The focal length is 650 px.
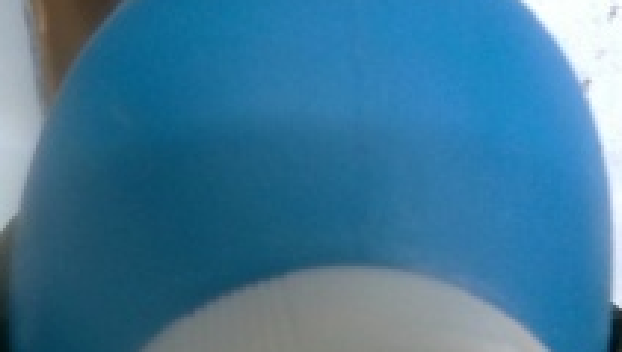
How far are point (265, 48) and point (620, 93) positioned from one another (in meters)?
0.40

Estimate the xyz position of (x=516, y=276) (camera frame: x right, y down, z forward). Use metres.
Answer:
(0.025, 0.013, 0.085)

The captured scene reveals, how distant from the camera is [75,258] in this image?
3.16 inches

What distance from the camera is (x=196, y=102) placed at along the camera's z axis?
0.08 metres

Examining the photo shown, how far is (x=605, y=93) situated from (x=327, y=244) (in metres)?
0.40

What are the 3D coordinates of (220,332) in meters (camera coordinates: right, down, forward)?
(-0.010, 0.017, 0.068)

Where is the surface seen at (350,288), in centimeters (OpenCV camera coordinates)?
(0.4, 1.3, 7.3)

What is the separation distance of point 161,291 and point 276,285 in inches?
0.57

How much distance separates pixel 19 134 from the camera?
1.287 feet

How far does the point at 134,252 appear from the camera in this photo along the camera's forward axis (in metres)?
0.08

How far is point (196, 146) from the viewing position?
7.9cm

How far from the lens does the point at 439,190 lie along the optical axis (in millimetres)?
82

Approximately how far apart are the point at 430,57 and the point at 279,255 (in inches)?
1.27

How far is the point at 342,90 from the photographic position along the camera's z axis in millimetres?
83

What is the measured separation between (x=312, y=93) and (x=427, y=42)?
1.7 cm

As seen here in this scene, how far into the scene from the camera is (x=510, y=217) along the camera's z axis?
0.09 meters

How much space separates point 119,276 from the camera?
78 millimetres
